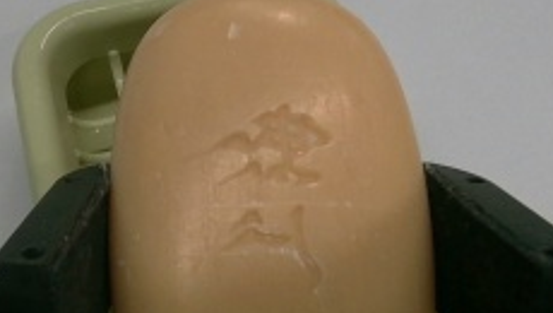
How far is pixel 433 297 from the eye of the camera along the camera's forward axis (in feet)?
0.288

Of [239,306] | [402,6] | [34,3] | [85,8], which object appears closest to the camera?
[239,306]

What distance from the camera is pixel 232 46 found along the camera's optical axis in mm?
86

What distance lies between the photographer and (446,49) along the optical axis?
181 millimetres

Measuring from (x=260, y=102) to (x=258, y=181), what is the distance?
0.042 feet

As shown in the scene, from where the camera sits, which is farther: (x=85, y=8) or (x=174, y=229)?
(x=85, y=8)

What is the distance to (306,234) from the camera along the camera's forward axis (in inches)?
3.02

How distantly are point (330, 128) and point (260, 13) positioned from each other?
2.4cm

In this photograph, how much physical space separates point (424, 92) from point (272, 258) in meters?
0.114

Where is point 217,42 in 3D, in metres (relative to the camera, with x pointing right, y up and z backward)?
(-0.010, 0.019, -0.086)

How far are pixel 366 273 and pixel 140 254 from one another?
0.110 feet

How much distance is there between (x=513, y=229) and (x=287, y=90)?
1.49 inches

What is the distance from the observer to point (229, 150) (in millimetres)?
79

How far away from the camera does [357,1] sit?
184mm

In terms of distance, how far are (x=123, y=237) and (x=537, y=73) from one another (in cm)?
15.5

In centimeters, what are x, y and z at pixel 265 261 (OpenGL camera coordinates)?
(-0.2, -1.5, -7.5)

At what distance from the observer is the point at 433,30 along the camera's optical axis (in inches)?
7.24

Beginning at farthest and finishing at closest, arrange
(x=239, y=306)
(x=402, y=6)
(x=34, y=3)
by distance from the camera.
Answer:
(x=402, y=6) → (x=34, y=3) → (x=239, y=306)

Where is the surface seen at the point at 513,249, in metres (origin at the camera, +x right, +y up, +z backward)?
(0.031, -0.013, -0.074)

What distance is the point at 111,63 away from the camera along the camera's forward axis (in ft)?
0.447

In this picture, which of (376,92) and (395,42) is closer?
(376,92)

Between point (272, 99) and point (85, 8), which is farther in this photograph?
point (85, 8)

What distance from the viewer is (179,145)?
79mm
